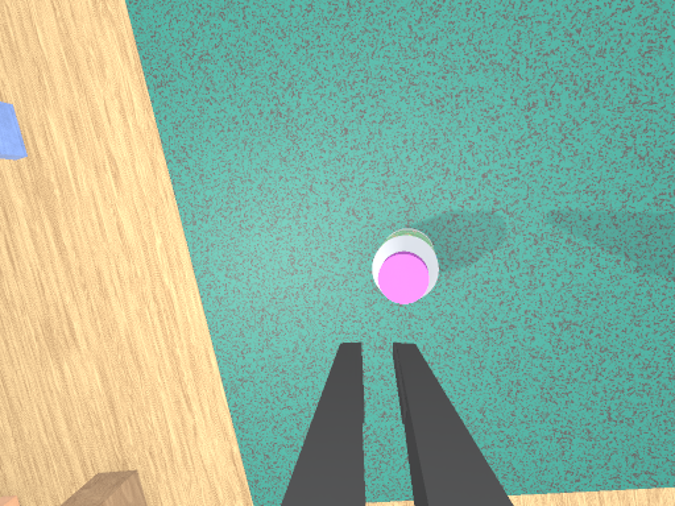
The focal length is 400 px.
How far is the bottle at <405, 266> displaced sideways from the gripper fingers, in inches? My estimate is 0.9 in right.
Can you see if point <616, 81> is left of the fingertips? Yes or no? No
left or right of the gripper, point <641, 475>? I'd say right.
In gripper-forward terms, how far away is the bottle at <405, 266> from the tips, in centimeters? Around 8.8 cm to go.
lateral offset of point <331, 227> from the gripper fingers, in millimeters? 25 mm left, approximately.
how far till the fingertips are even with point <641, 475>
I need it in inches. Roughly 3.7 in ahead of the tips.
